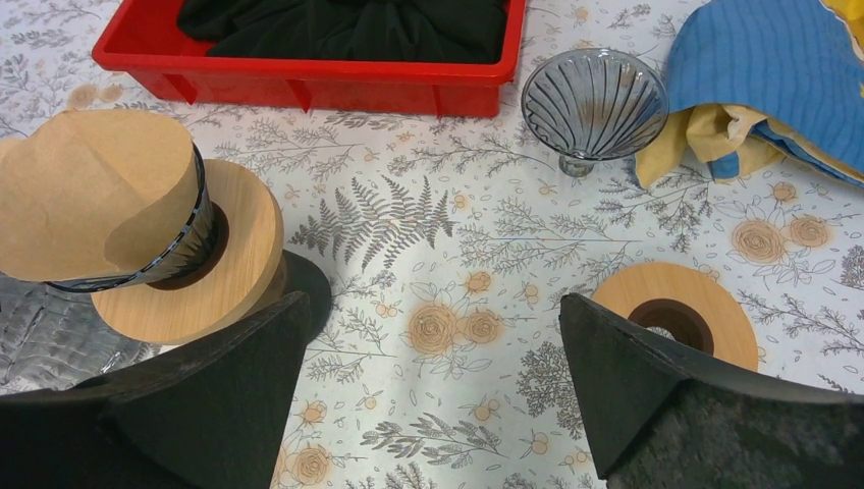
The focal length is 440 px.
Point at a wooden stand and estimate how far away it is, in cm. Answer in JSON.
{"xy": [160, 313], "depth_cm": 24.7}
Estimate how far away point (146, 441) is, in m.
0.067
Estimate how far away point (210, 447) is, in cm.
8.6
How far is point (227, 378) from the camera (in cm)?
9.2
